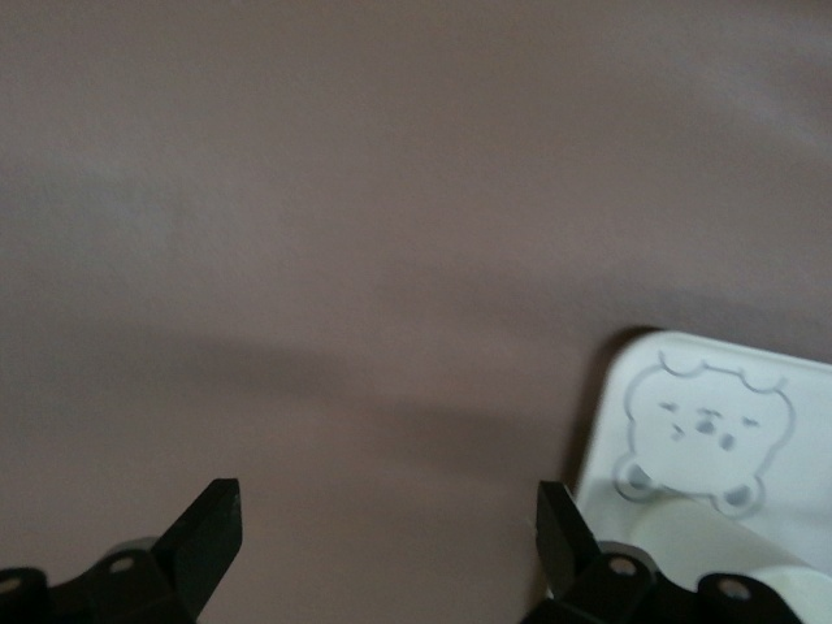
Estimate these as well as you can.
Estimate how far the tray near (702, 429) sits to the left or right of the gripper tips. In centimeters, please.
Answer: right 17.5
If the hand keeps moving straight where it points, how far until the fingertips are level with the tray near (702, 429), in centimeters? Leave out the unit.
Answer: 12.7
